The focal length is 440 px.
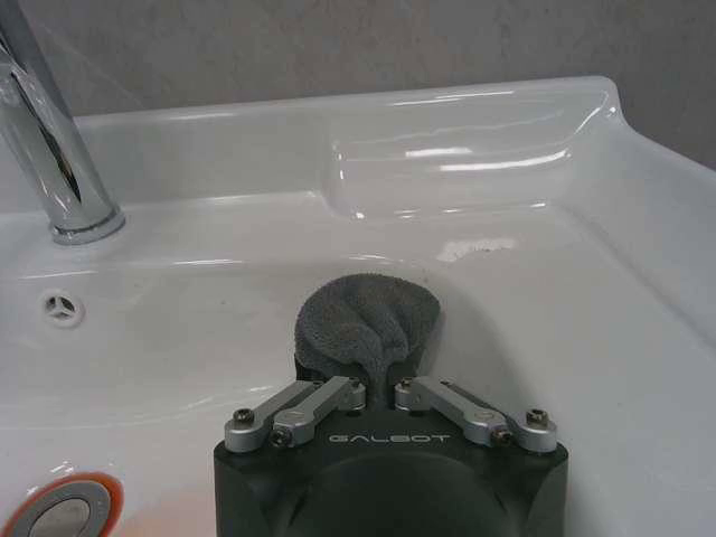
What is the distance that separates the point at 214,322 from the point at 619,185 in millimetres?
284

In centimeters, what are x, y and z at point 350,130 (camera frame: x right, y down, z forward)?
(-0.1, -11.0, 33.7)

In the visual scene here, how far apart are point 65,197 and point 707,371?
383 millimetres

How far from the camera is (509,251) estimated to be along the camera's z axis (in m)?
0.270

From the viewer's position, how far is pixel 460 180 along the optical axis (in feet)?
1.063

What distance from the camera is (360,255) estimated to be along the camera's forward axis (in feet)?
0.943

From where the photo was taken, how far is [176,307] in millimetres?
297

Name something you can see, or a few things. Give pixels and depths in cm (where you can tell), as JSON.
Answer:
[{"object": "towel", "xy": [368, 326]}, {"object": "white bowl", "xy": [470, 169], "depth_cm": 32.9}]

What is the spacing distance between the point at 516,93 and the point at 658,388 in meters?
0.244

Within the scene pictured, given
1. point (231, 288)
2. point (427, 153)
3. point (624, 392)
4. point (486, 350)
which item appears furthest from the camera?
point (427, 153)

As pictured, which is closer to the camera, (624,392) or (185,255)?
(624,392)

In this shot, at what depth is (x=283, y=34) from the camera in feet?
1.062

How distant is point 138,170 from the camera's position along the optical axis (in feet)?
1.135

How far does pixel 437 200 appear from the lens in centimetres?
31.6

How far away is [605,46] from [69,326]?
448 millimetres

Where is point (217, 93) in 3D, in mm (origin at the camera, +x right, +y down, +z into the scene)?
(-107, -142, 344)

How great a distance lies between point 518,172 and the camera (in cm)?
32.9

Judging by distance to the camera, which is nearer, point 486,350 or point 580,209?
point 486,350
